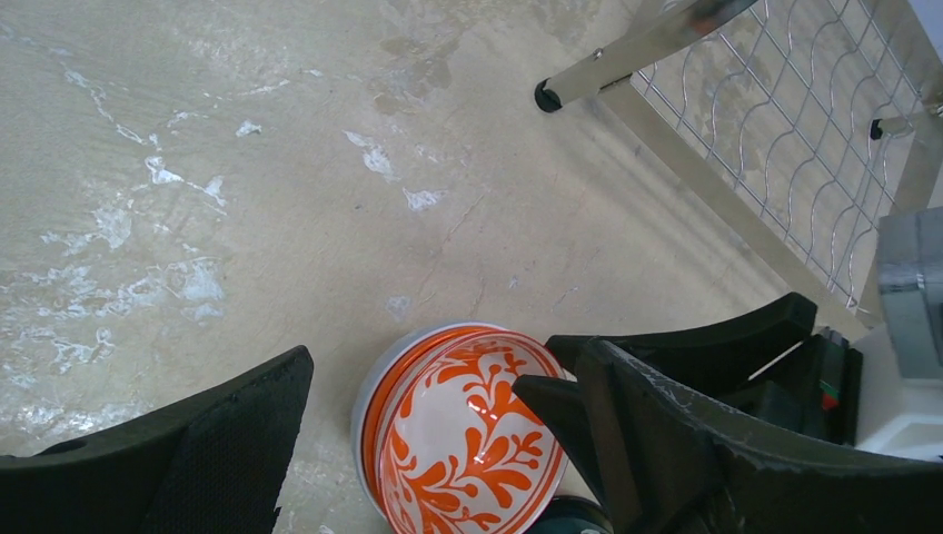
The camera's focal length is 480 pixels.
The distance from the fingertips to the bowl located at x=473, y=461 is 15cm.
